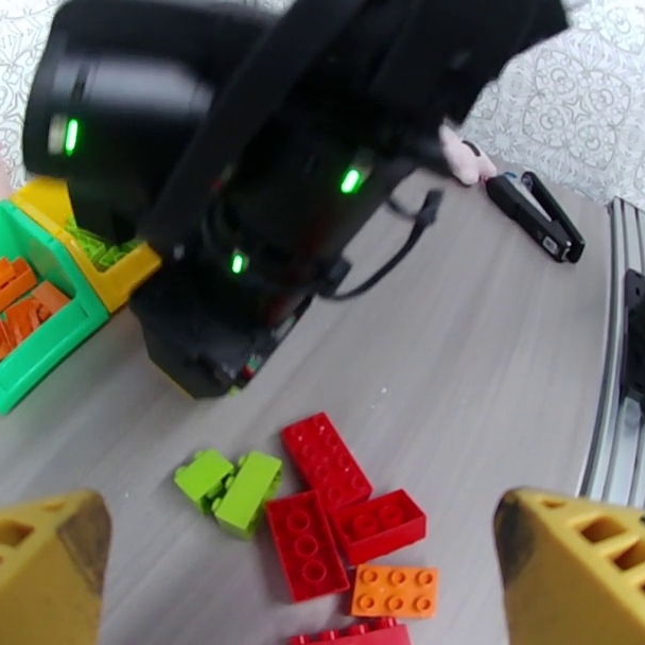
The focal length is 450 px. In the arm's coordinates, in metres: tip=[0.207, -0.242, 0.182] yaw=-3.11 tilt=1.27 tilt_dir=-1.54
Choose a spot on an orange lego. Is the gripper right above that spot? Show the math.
Orange lego: pixel (400, 592)
Going straight down, the gripper lands at: (290, 606)
Offset right in the image ≈ 0.061 m
Offset up in the image ≈ 0.003 m
Image right, in the arm's axes = (cos(yaw), sin(yaw)) = (cos(-3.11), sin(-3.11)) = (-1.000, -0.032)
Image up, in the arm's axes = (-sin(yaw), cos(yaw)) = (0.032, -1.000)
Move = offset right × image right + offset up × image up = 0.061 × (-1.000, -0.032) + 0.003 × (0.032, -1.000) = (-0.061, -0.005) m
Goal = tip + move = (0.207, -0.242) + (-0.061, -0.005) = (0.146, -0.247) m
Distance to move = √((-0.061)² + (-0.005)²) = 0.061 m
Lined up (within 0.02 m)? 0.061 ≥ 0.02, so no
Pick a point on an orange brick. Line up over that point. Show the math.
Orange brick: pixel (23, 283)
Going straight down, the gripper lands at: (290, 606)
Offset right in the image ≈ -0.255 m
Offset up in the image ≈ 0.247 m
Image right, in the arm's axes = (cos(yaw), sin(yaw)) = (cos(-3.11), sin(-3.11)) = (-1.000, -0.032)
Image up, in the arm's axes = (-sin(yaw), cos(yaw)) = (0.032, -1.000)
Move = offset right × image right + offset up × image up = -0.255 × (-1.000, -0.032) + 0.247 × (0.032, -1.000) = (0.263, -0.239) m
Goal = tip + move = (0.207, -0.242) + (0.263, -0.239) = (0.470, -0.481) m
Distance to move = √(0.263² + (-0.239)²) = 0.355 m
Lined up before the move (within 0.02 m)? 0.355 ≥ 0.02, so no
